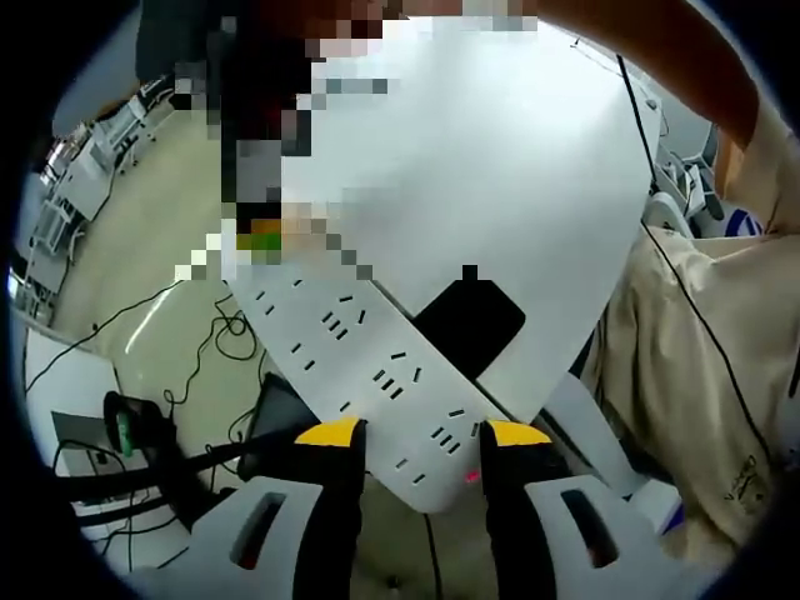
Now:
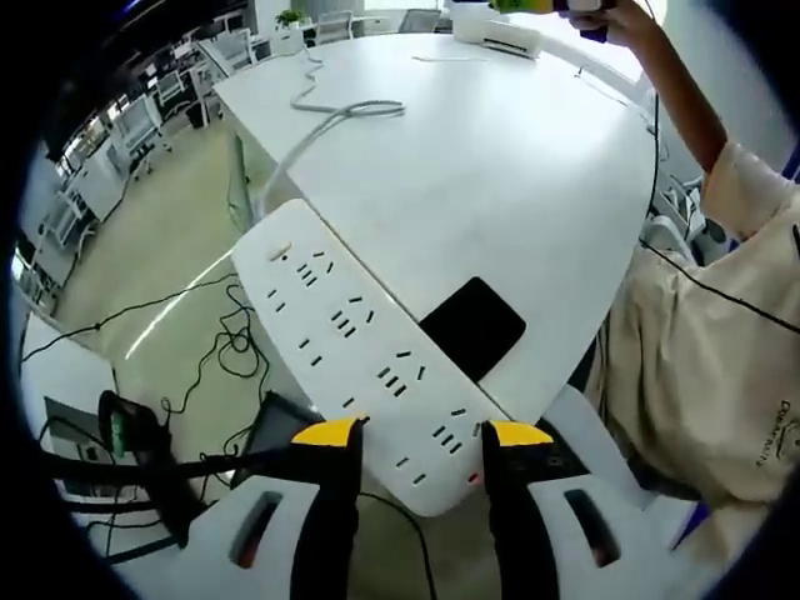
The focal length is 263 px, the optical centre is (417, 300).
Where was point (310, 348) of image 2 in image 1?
[302, 352]
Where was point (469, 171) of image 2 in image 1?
[463, 148]
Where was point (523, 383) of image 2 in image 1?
[521, 377]
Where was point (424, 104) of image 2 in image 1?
[413, 76]
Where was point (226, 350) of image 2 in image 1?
[223, 335]
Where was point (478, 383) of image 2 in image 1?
[475, 380]
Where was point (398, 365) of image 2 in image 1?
[393, 367]
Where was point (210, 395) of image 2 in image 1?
[211, 382]
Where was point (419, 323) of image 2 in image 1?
[413, 320]
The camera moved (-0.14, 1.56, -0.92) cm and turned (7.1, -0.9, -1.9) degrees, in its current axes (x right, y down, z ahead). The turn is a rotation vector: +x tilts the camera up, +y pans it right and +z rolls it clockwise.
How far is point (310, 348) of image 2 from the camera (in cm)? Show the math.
Match in image 1: (302, 352)
Lens distortion: too large to triangulate
Depth by eye: about 13.7 cm
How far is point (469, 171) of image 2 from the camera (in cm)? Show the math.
Match in image 1: (463, 148)
Lens distortion: too large to triangulate
Depth by eye: about 22.6 cm
